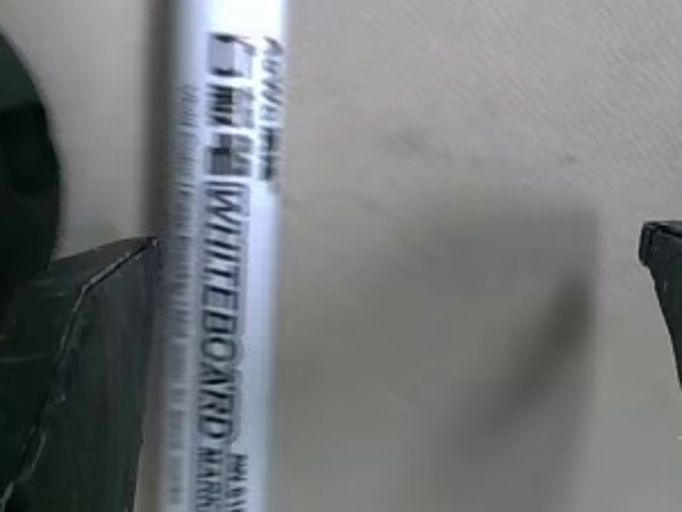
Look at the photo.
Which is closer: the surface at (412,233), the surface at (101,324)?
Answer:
surface at (101,324)
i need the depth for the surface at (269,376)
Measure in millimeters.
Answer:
118
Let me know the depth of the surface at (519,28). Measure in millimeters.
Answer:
110
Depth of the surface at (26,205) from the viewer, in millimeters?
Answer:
106
